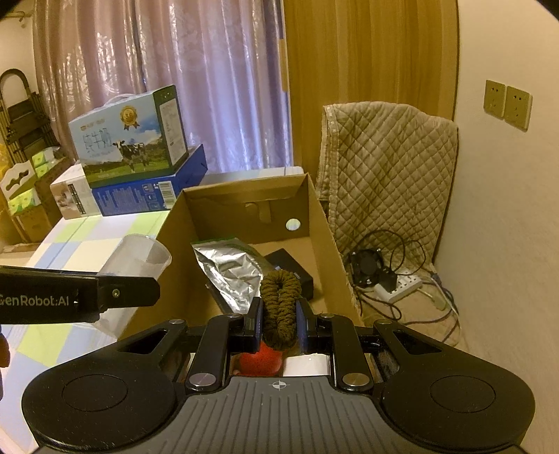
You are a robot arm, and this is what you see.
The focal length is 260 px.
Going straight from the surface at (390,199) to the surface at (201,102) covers 118.4 centimetres.
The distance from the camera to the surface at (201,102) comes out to 130.0 centimetres.
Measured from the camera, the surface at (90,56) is 99.1 centimetres away.
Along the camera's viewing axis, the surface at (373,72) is 54.7 centimetres out.
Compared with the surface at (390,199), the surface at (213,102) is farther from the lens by 59.7 centimetres.
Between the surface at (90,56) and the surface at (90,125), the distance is 126.4 centimetres.
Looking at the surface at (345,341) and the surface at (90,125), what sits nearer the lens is the surface at (345,341).
